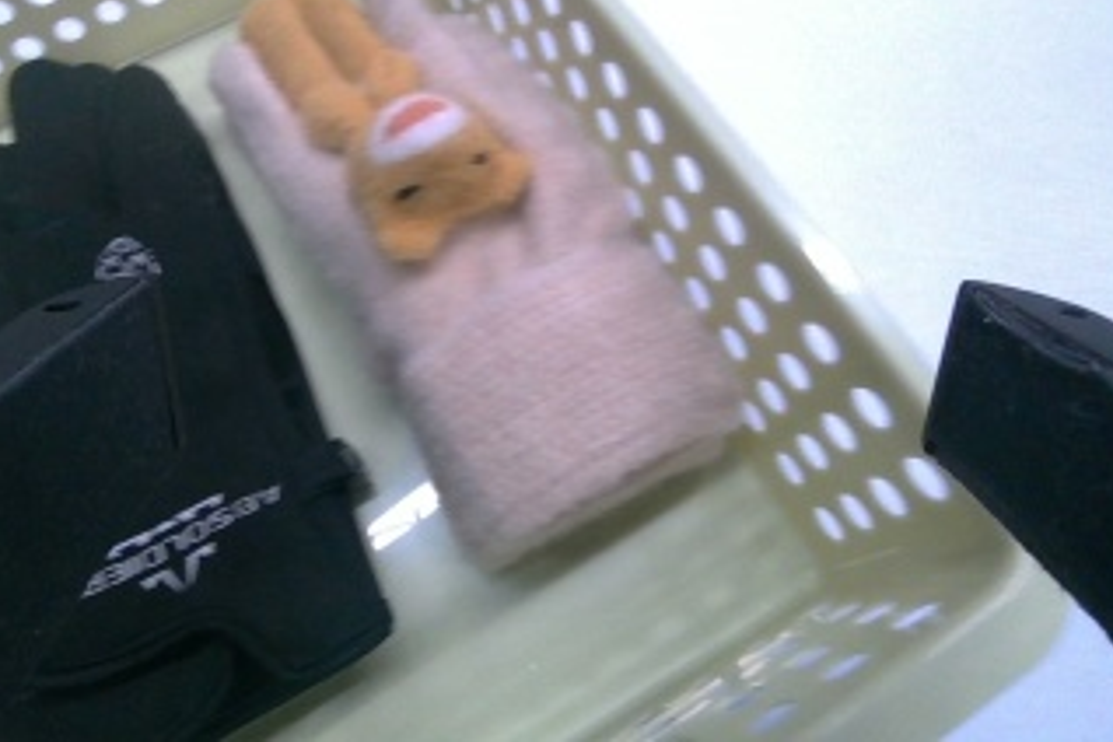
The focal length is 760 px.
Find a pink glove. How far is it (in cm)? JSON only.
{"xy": [547, 351], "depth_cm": 17.4}
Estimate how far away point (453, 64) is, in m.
0.21
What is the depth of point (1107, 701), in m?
0.18
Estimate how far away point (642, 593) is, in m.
0.19
